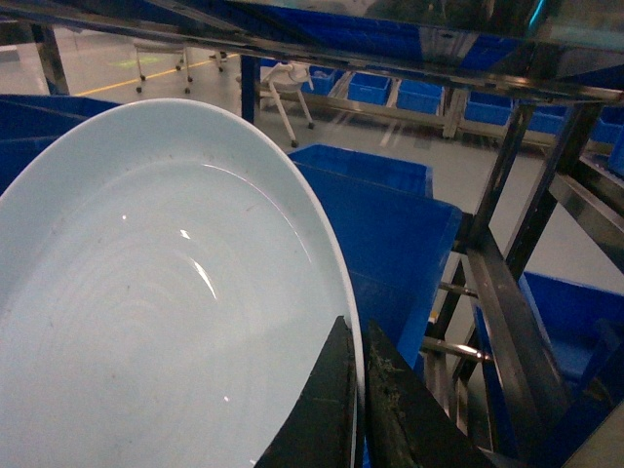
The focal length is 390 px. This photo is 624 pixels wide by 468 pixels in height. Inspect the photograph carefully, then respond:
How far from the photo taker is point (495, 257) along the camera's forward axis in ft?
2.657

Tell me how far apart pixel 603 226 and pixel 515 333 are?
0.702ft

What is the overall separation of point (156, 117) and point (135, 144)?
0.054 feet

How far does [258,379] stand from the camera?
115 mm

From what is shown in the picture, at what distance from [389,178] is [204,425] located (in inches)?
39.33

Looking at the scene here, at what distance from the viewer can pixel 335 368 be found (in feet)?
0.257

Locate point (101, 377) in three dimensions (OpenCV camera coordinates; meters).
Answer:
(-0.077, 0.048, 0.137)

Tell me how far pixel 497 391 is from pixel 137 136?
575 mm

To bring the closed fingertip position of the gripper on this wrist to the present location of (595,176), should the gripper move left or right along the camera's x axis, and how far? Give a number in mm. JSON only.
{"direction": "right", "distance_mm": 554}

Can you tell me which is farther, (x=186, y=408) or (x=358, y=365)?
(x=186, y=408)

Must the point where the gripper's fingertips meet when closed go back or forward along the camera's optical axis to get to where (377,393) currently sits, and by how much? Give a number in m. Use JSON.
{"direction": "back", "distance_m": 0.025}

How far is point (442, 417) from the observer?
0.224ft

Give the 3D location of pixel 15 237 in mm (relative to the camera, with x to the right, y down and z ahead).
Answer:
(-116, -2, 148)

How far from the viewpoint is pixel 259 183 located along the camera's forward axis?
0.408 feet

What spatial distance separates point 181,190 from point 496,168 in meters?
0.944

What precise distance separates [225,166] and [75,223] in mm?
71

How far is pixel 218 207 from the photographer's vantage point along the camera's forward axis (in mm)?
135

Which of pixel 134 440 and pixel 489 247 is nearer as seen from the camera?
pixel 134 440

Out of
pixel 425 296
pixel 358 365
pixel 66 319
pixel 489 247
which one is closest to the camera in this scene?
pixel 358 365

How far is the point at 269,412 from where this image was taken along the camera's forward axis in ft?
0.361

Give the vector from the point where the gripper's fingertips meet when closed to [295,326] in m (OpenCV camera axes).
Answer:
(-0.016, 0.002, 0.012)

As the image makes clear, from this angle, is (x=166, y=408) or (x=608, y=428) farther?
(x=608, y=428)

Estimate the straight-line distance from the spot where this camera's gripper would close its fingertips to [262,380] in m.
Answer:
0.034

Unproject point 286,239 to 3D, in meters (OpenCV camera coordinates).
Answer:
(-0.010, -0.001, 0.120)

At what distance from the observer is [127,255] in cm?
14.8

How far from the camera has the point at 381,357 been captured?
82 mm

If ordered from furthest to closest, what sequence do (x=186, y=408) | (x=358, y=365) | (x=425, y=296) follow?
(x=425, y=296) > (x=186, y=408) > (x=358, y=365)
